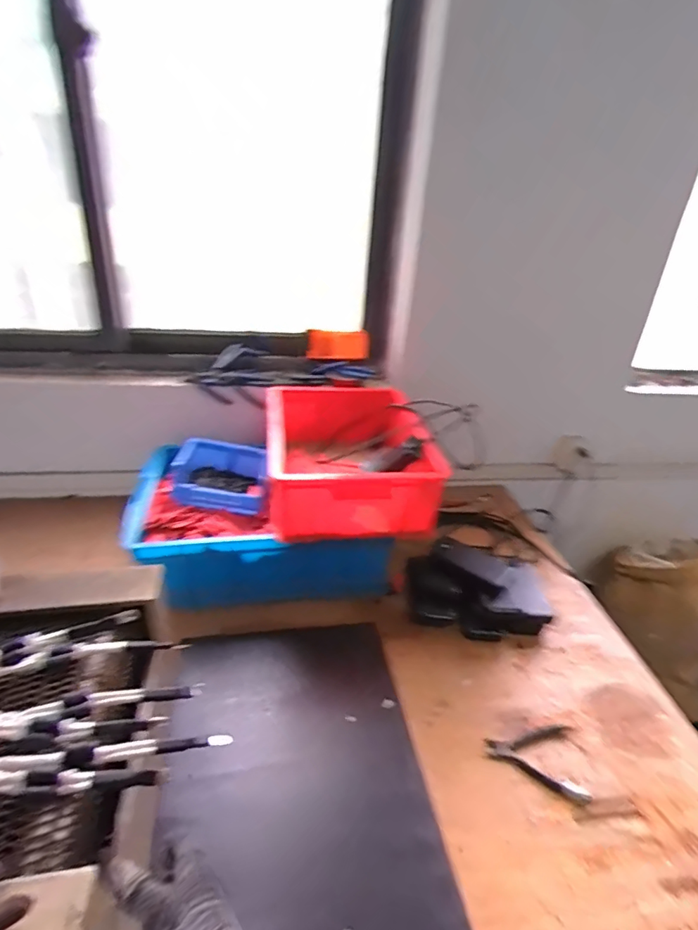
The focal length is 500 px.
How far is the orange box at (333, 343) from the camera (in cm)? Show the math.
Opposite edges: (306, 346), (369, 347)
Real size parallel to the image plane ≈ 15.0 cm
Size in pixels = √((369 − 306)² + (347 − 346)²) = 63 px
Distance = focal length × real size / size in pixels = 500 × 15.0 / 63 = 119.0 cm
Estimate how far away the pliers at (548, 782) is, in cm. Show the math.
Opposite edges: (485, 739), (593, 797)
Real size parallel to the image plane ≈ 18.0 cm
Size in pixels = √((593 − 485)² + (797 − 739)²) = 123 px
Distance = focal length × real size / size in pixels = 500 × 18.0 / 123 = 73.2 cm
